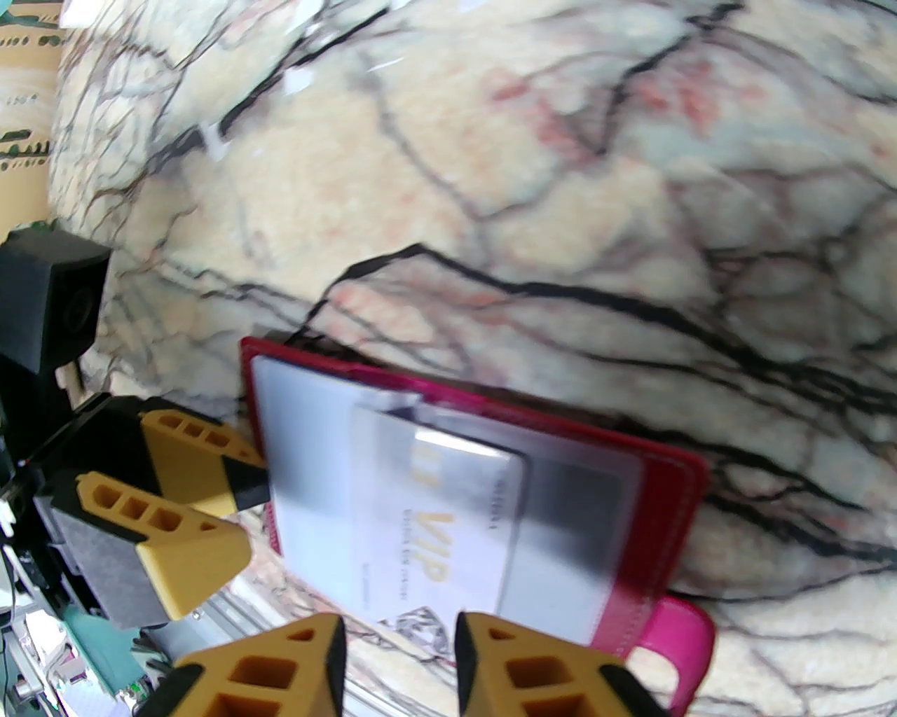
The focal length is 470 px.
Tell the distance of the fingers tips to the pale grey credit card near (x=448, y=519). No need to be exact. Roughly 4 centimeters.
